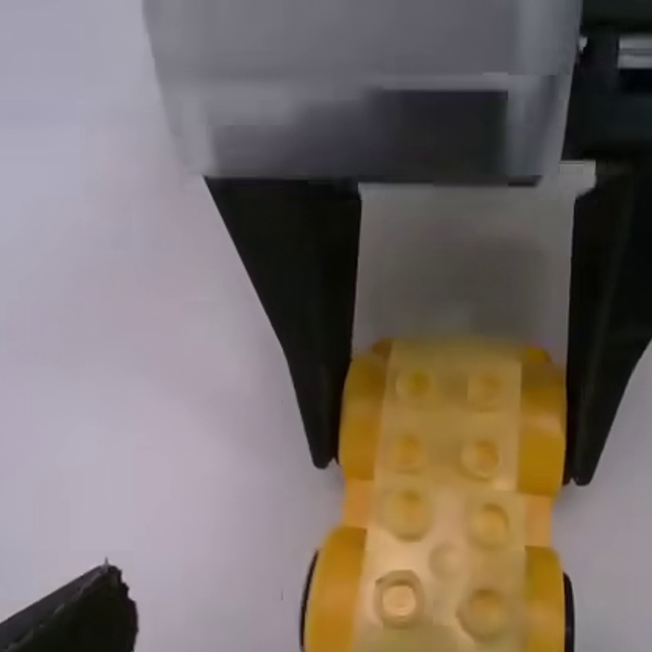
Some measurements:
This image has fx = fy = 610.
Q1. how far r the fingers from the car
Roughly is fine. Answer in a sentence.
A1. I'd put it at 4 centimeters.

